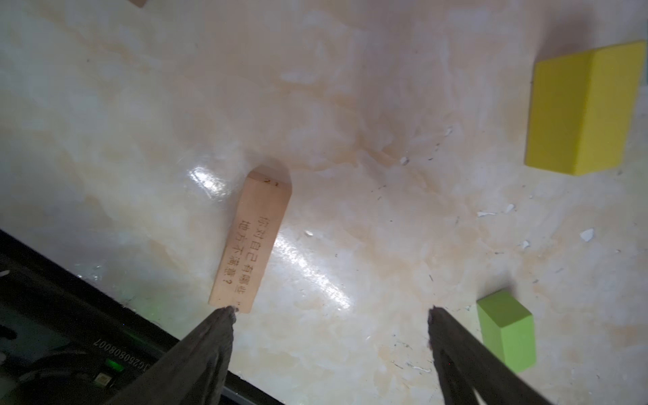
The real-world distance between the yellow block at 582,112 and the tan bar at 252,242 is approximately 180 mm.
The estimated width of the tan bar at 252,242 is 24 mm.
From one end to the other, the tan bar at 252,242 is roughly 82 mm.
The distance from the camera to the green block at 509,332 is 154 mm.
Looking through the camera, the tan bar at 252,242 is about 123 mm away.
